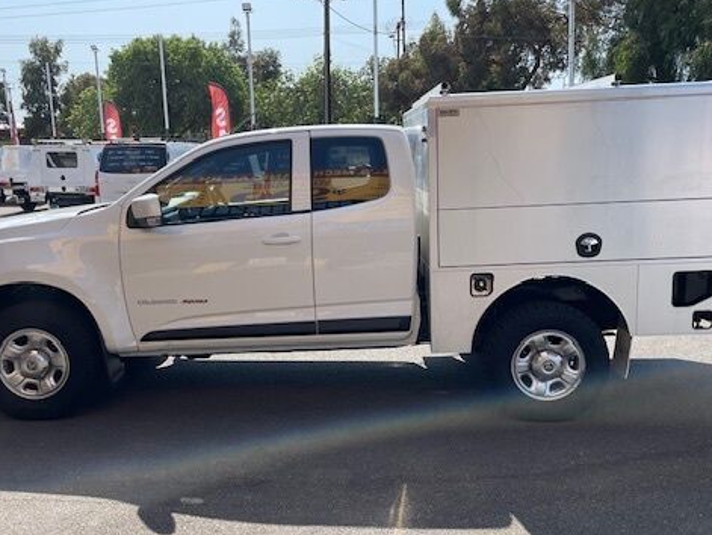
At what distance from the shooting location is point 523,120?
5.08 meters

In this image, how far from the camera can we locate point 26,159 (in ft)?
79.3

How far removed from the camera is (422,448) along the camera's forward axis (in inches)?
195

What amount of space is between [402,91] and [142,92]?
1172 inches

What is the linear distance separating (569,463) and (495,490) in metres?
0.63

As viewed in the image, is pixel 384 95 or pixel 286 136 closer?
pixel 286 136

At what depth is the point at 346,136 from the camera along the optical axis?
17.7 ft

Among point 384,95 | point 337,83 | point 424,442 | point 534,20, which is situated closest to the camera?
point 424,442

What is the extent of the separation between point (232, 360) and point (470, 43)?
31.0 metres

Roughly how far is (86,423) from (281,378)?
166 centimetres

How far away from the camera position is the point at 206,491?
4371 millimetres

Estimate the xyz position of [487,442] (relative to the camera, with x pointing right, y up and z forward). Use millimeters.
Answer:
(854, -1135, 5065)

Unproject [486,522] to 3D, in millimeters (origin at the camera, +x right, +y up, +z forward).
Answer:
(667, -1307, 3993)

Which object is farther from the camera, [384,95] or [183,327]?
[384,95]

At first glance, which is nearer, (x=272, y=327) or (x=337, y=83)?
(x=272, y=327)

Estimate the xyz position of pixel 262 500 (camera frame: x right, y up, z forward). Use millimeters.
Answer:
(-513, -1278, 4249)

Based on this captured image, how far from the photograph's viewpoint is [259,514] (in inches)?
161

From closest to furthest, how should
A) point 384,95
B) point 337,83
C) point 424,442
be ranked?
point 424,442, point 384,95, point 337,83

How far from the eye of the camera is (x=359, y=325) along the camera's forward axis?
17.8ft

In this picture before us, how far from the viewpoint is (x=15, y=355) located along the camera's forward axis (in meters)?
5.43

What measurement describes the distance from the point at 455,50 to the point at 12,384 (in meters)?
33.2

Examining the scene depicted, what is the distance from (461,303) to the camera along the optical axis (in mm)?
5296

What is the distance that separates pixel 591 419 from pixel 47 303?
3.89m
